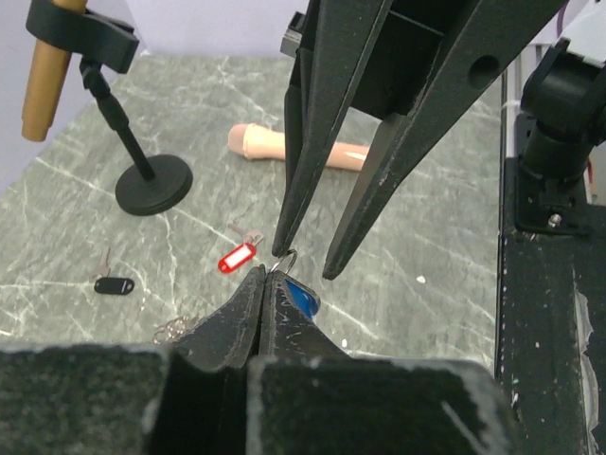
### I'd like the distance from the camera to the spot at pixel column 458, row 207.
It's about 48.5 centimetres away.

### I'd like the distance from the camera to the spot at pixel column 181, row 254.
It's about 49.3 centimetres away.

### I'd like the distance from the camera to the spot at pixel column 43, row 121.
It's about 43.8 centimetres away.

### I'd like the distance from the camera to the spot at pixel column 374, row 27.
It's about 11.7 centimetres away.

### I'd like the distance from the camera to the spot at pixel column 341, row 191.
It's about 52.4 centimetres away.

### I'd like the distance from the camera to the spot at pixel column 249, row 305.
It's about 10.5 centimetres away.

